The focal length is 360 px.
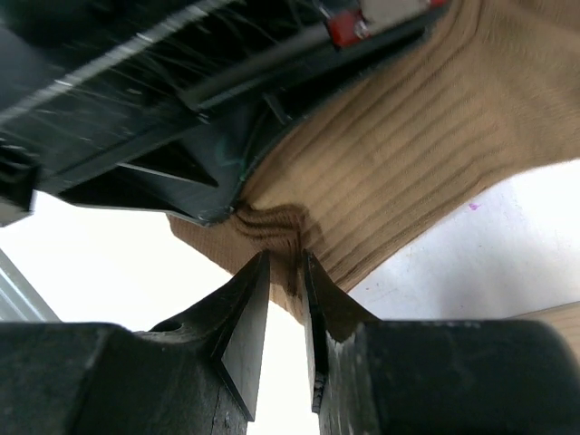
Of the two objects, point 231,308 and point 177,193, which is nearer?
point 231,308

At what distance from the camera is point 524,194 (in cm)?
13.2

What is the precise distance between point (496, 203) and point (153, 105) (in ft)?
0.414

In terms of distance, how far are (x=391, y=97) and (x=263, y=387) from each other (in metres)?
0.186

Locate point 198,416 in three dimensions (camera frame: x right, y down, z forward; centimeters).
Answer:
(-1.8, 3.7, 6.5)

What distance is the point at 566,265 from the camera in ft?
0.451

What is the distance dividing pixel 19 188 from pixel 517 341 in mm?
83

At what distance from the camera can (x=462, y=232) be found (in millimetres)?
145

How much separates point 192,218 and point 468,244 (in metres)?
0.114

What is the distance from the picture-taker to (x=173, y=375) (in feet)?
0.165

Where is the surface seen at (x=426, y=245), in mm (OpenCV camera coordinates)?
(55, 13, 152)

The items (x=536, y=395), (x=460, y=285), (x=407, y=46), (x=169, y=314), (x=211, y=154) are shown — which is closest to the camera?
(x=536, y=395)

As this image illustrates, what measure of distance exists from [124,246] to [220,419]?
0.157 meters

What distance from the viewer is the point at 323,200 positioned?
0.494ft

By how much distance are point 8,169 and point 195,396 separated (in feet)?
0.176

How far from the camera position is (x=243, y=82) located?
0.206 ft

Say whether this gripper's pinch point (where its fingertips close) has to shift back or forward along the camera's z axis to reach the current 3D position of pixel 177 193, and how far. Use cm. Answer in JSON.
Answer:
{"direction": "back", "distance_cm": 2.1}

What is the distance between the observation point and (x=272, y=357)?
0.209 meters

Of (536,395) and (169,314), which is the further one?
(169,314)

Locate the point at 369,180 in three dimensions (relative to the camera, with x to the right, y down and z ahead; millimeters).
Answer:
(29, -14, 142)

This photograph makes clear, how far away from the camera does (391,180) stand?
14.0cm

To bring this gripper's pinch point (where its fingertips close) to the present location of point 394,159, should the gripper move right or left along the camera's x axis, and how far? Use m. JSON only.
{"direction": "right", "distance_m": 0.043}

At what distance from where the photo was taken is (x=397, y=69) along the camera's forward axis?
0.403 ft

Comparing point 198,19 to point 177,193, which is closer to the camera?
point 198,19

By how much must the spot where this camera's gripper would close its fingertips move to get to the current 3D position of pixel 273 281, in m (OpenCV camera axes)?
(-0.006, 0.013, 0.020)

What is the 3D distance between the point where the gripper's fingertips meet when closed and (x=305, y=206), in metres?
0.025

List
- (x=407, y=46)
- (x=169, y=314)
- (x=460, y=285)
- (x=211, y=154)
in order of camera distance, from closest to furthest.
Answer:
(x=407, y=46) → (x=211, y=154) → (x=460, y=285) → (x=169, y=314)
